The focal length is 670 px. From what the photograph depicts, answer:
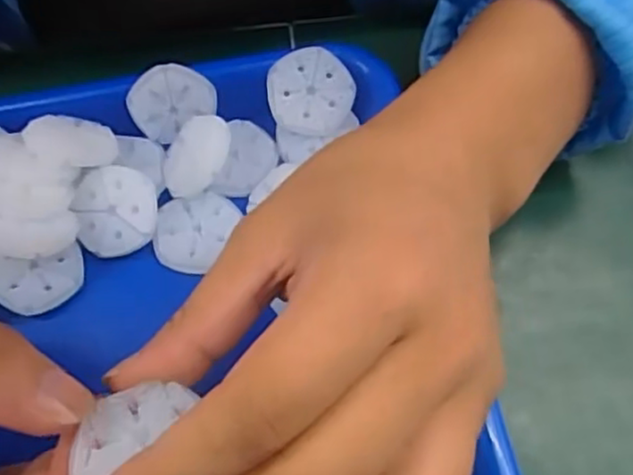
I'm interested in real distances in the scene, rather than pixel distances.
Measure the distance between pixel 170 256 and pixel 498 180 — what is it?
13.8 centimetres

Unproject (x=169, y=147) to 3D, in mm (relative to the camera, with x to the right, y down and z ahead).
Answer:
(-67, -41, 308)

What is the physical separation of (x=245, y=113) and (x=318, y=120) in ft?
0.115

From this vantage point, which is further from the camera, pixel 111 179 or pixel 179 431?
pixel 111 179

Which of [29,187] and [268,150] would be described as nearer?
[29,187]

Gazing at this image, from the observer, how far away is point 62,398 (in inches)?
6.92

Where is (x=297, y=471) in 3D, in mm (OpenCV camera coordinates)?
(-4, 54, 157)

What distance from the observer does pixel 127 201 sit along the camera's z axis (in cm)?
28.3

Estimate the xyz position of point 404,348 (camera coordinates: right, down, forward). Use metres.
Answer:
(0.022, 0.027, 0.165)

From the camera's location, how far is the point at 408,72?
0.315 metres

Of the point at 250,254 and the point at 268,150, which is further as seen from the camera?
the point at 268,150

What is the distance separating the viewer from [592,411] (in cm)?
26.5

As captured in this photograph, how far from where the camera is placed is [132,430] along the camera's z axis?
0.183 meters

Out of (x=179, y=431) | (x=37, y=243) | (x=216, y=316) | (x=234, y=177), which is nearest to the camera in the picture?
(x=179, y=431)

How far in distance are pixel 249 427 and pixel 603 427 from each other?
0.173 metres

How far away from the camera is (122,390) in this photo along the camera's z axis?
0.631 ft

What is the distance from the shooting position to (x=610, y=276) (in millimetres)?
295

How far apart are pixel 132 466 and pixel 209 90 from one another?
18.7cm

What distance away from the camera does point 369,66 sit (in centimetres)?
30.0

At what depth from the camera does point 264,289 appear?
0.197 m

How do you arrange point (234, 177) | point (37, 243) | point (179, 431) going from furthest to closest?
point (234, 177)
point (37, 243)
point (179, 431)

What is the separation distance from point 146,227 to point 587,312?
18.9 centimetres

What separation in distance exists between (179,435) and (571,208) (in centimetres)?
22.6
